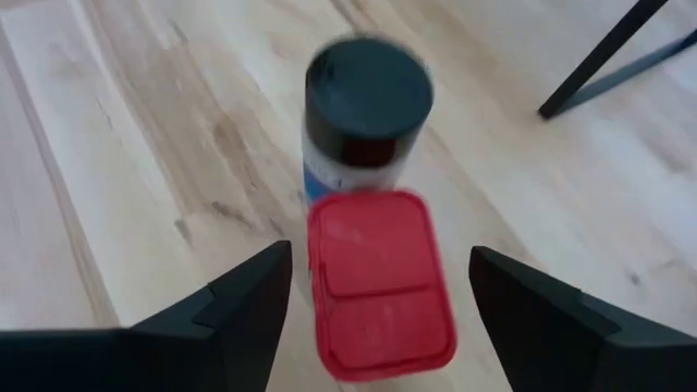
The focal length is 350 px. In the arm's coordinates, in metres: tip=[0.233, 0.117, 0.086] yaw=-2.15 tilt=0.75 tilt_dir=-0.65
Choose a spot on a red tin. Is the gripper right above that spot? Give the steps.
Red tin: at (381, 277)
Going straight down, the gripper lands at: (379, 264)
Error right in the picture ≈ 0.001 m
Error up in the picture ≈ -0.004 m
Picture right, in the arm's axes = (cos(yaw), sin(yaw)) = (cos(-2.15), sin(-2.15)) = (-0.547, -0.837)
Picture up, in the arm's axes = (-sin(yaw), cos(yaw)) = (0.837, -0.547)
Move = error right × picture right + error up × picture up = 0.001 × (-0.547, -0.837) + (-0.004) × (0.837, -0.547) = (-0.004, 0.001) m
Goal = tip + move = (0.233, 0.117) + (-0.004, 0.001) = (0.229, 0.118) m
Length of the move = √((-0.004)² + 0.001²) = 0.004 m
Lined up (within 0.02 m)? 0.004 < 0.02, so yes
